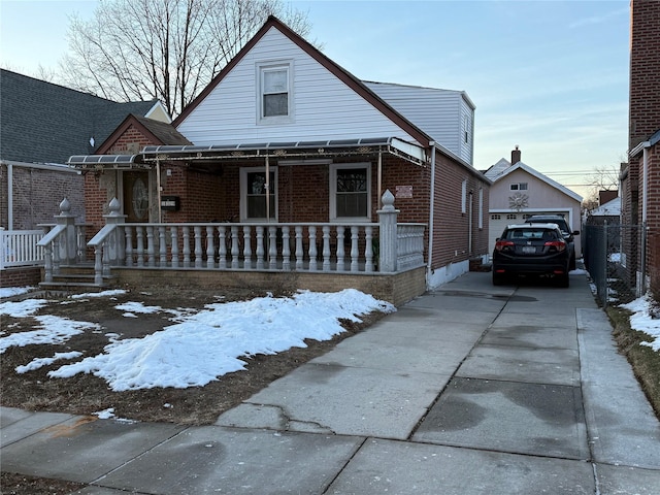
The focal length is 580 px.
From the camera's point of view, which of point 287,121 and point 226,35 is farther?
point 226,35

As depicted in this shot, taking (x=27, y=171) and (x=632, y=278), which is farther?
(x=27, y=171)

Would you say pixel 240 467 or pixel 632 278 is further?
pixel 632 278

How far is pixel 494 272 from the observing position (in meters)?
14.9

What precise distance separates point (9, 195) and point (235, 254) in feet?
27.9

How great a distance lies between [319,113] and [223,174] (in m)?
3.19

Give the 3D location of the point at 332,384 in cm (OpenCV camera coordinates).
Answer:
(3, 143, 602)

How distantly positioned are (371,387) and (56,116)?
61.4 feet

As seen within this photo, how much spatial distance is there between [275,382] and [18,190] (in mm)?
14283

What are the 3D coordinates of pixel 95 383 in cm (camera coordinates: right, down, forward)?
(-240, 139, 589)

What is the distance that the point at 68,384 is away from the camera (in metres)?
5.91

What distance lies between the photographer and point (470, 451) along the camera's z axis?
4.25 meters

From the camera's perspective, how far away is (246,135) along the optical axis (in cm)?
1507

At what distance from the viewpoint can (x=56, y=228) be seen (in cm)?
1332

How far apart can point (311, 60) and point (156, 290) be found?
6900 mm

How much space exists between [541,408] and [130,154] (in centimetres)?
1184

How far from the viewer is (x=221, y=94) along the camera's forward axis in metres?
15.3

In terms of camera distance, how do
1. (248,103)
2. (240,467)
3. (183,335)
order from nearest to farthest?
1. (240,467)
2. (183,335)
3. (248,103)

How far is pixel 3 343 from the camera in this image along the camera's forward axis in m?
7.06

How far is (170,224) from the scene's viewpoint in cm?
1271

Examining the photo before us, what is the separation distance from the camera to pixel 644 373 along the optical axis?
20.0 feet

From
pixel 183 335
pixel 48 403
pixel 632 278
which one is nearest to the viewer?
pixel 48 403

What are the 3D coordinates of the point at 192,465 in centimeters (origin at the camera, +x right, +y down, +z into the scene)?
(-97, 153, 404)
